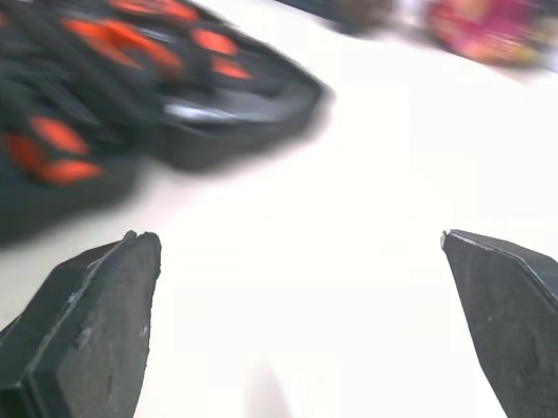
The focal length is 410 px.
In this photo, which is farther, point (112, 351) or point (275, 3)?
point (275, 3)

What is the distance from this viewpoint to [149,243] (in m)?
0.097

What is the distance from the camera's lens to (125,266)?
7.6 cm

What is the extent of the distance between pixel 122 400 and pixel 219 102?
0.213 m

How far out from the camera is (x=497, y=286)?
79 mm

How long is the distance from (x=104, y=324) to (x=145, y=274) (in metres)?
0.026

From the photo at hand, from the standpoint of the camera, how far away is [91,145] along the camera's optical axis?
195 millimetres

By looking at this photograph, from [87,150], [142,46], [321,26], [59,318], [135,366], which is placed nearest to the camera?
[59,318]

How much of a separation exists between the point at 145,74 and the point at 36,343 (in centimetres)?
22.4

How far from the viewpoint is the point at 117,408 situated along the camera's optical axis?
0.069 metres

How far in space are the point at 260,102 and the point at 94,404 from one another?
23.6 centimetres

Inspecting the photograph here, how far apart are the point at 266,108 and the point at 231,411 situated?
0.186 m

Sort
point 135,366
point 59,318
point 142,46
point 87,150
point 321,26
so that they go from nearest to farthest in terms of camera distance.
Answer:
point 59,318
point 135,366
point 87,150
point 142,46
point 321,26

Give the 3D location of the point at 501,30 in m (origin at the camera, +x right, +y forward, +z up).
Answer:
(0.284, 0.522, 0.227)

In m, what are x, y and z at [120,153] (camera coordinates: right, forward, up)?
(-0.076, 0.196, 0.026)

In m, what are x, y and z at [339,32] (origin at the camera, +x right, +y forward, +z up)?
(0.079, 0.539, 0.233)

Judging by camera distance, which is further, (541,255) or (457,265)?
(457,265)

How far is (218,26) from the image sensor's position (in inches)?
12.67

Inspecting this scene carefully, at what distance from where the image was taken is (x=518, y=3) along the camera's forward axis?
1.636ft

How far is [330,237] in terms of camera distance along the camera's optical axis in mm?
222

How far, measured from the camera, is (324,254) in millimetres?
211

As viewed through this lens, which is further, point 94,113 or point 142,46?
point 142,46

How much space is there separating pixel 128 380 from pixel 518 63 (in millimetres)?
634
